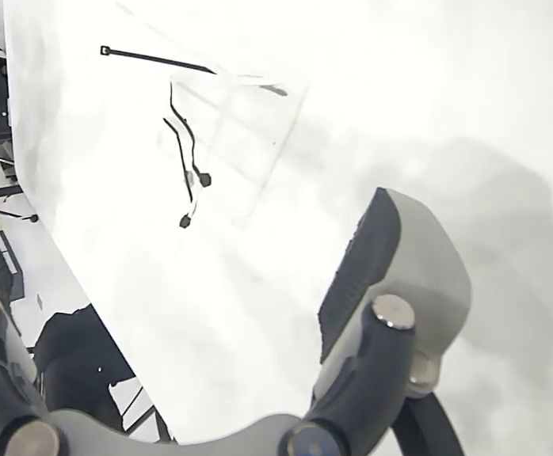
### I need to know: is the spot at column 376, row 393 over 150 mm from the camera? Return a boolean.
false

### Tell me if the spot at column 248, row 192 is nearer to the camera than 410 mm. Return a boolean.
true

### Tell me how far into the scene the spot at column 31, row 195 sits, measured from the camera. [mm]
roughly 485 mm

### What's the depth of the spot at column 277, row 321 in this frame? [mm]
roughly 213 mm

